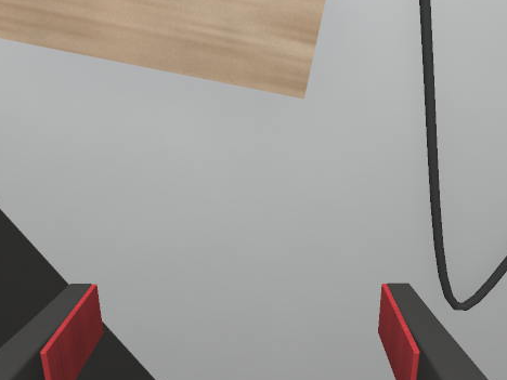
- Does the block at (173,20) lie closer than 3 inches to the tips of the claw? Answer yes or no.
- No
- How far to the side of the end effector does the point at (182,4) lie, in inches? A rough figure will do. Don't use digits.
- Left by one inch
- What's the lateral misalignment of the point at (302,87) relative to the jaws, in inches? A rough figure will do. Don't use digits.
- Right by one inch
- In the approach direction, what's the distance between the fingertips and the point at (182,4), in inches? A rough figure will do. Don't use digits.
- Three inches
